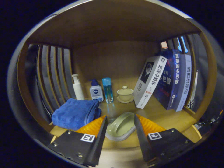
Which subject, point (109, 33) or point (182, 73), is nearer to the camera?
point (182, 73)

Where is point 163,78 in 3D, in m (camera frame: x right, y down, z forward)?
(0.213, -0.028, 0.267)

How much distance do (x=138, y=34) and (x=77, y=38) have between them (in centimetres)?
27.6

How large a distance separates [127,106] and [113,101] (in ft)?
0.306

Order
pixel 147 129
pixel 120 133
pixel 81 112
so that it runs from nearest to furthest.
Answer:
pixel 147 129, pixel 120 133, pixel 81 112

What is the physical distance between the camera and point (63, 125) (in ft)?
0.544

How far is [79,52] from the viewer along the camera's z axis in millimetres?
386

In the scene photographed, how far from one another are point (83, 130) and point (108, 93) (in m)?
0.279

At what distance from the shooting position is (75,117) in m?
0.190

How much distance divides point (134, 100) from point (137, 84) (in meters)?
0.097

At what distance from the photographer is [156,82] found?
0.245 metres

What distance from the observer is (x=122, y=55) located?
387 mm

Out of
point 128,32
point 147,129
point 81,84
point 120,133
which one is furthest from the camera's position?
point 81,84

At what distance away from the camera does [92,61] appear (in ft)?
1.314

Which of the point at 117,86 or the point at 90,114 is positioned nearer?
the point at 90,114

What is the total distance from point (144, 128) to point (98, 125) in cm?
6.8

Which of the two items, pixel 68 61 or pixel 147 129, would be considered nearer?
pixel 147 129

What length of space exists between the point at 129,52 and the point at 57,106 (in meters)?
0.461

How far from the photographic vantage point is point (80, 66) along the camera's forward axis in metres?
0.410

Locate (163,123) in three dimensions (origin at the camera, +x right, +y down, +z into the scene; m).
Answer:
(0.165, 0.148, 0.174)

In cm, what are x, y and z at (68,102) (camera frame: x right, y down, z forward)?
(-18.8, 8.7, 28.4)

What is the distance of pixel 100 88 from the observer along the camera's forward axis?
14.69 inches

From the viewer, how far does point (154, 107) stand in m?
0.276
